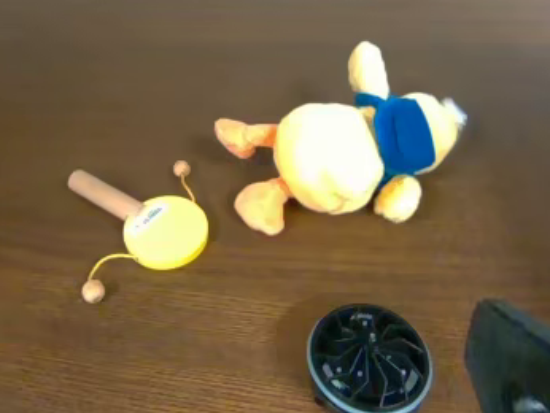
1. Sorting the rattle seen at <167, 220> and the black ribbed wheel seen at <369, 358> by pixel row counted from the top, largest first, which ends up first in the list: the black ribbed wheel seen at <369, 358> or the rattle seen at <167, 220>? Return JSON.
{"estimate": "the black ribbed wheel"}
2. To slide the black ribbed wheel seen at <369, 358> until it touches the rattle seen at <167, 220>, which way, right or left, must the black ribbed wheel seen at <369, 358> be pushed as seen in the image? Return JSON.
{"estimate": "left"}
3. With the origin at the rattle seen at <167, 220> and x increasing to the left in the image, is the black ribbed wheel seen at <369, 358>'s x coordinate positive or negative? Return JSON.
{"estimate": "negative"}
4. Scanning this photo from top to bottom, which of the black ribbed wheel seen at <369, 358> or the rattle seen at <167, 220> do you reach last? Return JSON.
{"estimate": "the black ribbed wheel"}
